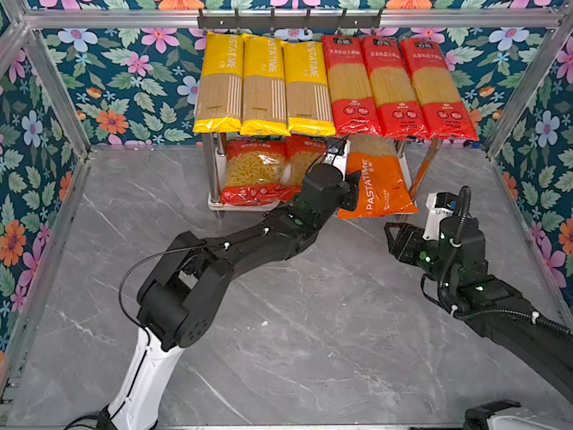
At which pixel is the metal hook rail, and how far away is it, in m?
(308, 23), 0.933 m
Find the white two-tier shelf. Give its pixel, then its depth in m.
(214, 202), 1.030 m
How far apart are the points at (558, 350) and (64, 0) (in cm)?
107.6
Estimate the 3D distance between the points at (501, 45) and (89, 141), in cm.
112.6
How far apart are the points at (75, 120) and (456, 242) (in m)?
1.02
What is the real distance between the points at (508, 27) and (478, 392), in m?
0.79
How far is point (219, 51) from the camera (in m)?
0.89
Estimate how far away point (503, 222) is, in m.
1.08
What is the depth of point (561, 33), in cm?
95.3
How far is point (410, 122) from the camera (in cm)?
75.6
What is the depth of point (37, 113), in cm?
105.5
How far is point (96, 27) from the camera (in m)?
0.98
